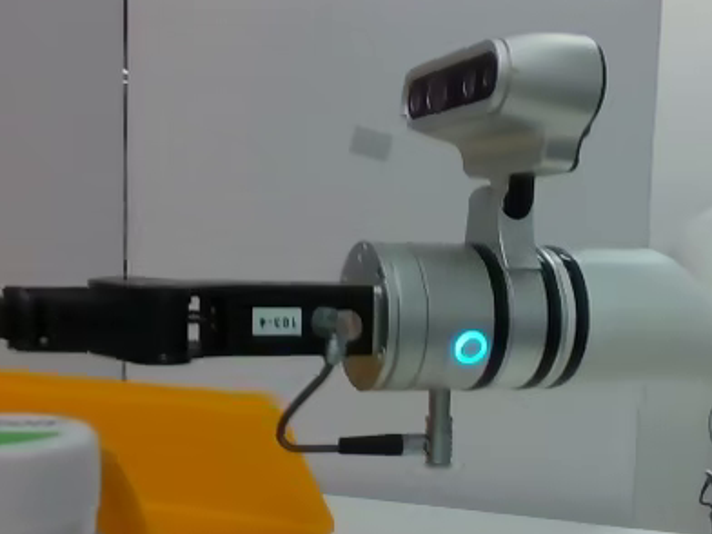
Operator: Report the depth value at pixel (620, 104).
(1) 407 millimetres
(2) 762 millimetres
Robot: 2
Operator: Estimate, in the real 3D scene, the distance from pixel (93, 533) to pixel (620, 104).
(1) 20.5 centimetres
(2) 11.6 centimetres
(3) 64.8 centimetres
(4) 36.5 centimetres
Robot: 3
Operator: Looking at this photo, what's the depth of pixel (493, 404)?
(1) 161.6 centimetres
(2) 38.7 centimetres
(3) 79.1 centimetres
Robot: 3
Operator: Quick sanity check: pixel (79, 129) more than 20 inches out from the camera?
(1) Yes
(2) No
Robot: 1
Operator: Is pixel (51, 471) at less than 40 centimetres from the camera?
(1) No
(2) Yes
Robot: 2
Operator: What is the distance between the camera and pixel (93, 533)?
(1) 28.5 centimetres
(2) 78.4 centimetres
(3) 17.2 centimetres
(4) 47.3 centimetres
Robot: 3
